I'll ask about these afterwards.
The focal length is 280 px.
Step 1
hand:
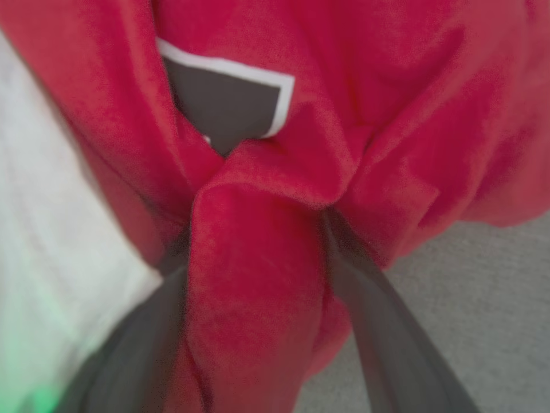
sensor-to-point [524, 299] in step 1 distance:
8.6 cm
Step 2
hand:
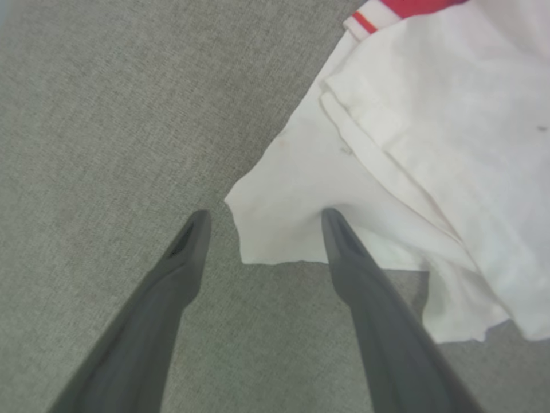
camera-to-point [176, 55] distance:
13.8 cm
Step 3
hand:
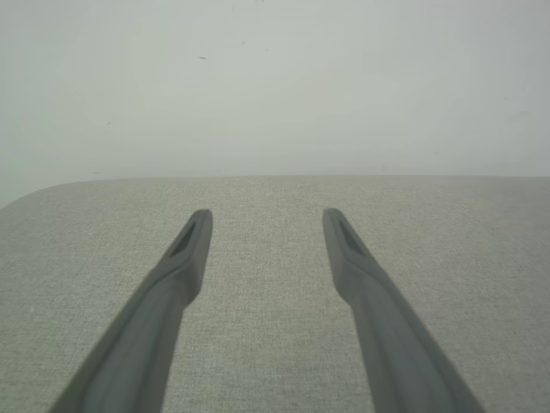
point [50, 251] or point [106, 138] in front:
point [50, 251]
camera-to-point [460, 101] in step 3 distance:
54.9 cm
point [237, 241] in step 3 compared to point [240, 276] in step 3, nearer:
point [240, 276] in step 3
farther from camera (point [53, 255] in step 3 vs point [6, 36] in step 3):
point [6, 36] in step 3
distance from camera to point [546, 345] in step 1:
8.8 cm
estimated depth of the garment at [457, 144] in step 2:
10.5 cm
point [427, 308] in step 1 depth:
9.0 cm
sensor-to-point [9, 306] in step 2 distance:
14.8 cm
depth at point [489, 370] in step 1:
9.2 cm
